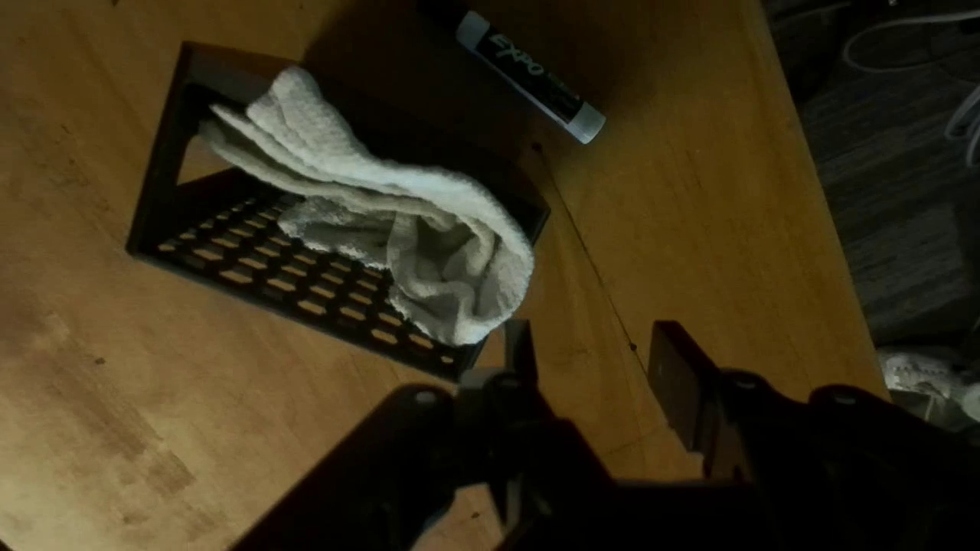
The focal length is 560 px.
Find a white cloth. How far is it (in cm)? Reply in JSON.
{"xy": [464, 270], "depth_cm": 23.5}
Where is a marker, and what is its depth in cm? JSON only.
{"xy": [481, 39], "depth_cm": 29.2}
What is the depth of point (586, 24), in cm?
30.8
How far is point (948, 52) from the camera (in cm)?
117.8
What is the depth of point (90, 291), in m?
0.342
